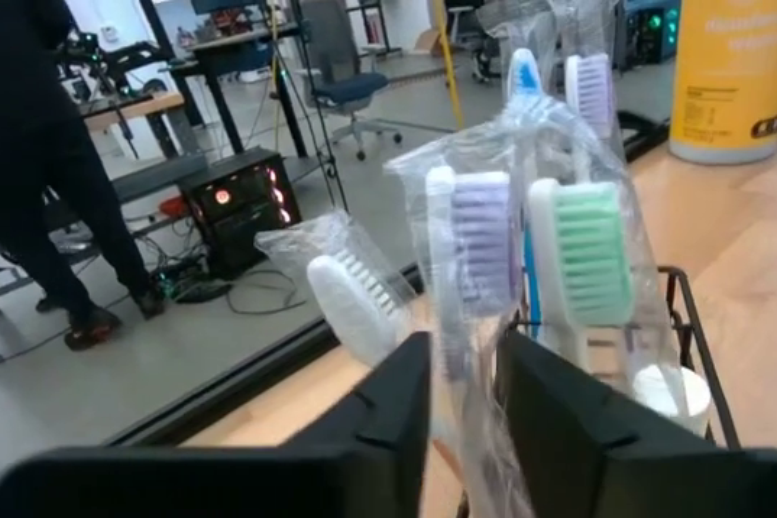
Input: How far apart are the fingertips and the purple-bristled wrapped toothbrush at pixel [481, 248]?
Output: Looks like 2.7 centimetres.
